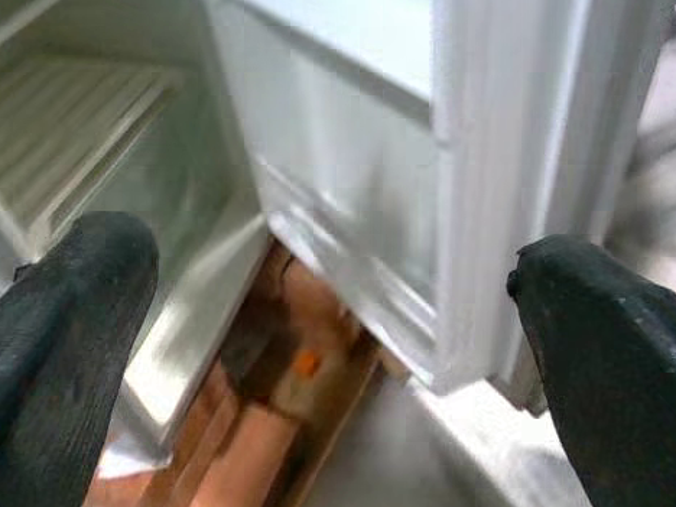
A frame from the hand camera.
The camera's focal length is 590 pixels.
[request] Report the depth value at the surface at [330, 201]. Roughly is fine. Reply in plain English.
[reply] Close to 0.61 m.
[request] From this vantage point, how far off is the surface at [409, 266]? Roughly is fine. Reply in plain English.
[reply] Looks like 0.53 m.
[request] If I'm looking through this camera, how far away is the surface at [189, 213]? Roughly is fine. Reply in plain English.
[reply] I'd estimate 0.76 m.
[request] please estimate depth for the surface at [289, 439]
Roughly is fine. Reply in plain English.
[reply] About 0.82 m from the camera.
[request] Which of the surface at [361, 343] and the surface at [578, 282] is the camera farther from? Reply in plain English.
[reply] The surface at [361, 343] is more distant.
